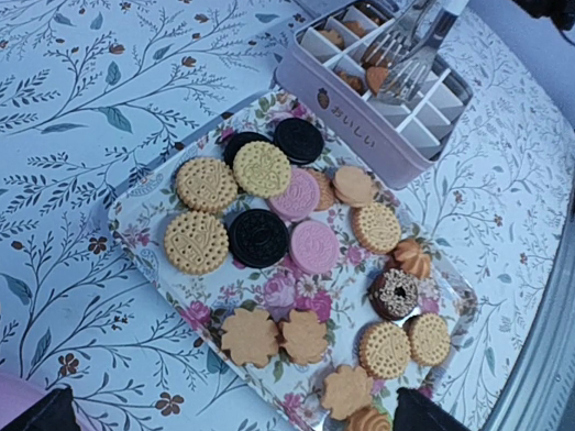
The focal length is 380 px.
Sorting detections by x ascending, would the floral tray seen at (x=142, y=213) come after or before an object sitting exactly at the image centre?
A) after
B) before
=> B
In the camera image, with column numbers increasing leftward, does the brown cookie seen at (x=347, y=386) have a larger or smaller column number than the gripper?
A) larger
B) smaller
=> B
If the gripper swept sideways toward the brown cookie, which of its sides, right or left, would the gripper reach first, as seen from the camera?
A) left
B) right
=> A
